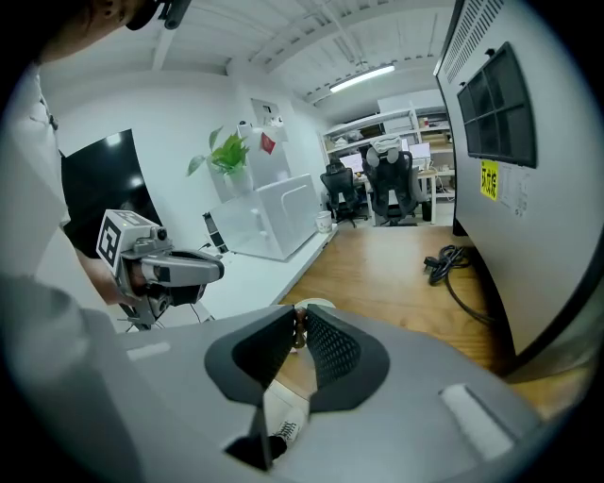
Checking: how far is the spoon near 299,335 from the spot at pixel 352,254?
About 40.2 centimetres
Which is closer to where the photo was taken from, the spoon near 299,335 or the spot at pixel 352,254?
The spoon near 299,335
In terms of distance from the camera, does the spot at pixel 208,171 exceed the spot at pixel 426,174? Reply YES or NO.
NO
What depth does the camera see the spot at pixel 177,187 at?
About 94.1 centimetres
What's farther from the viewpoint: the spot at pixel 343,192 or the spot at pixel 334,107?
The spot at pixel 334,107
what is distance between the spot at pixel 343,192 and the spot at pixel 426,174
About 123.5 centimetres
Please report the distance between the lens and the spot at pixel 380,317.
About 24.0 centimetres
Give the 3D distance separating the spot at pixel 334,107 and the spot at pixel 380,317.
About 443.4 centimetres
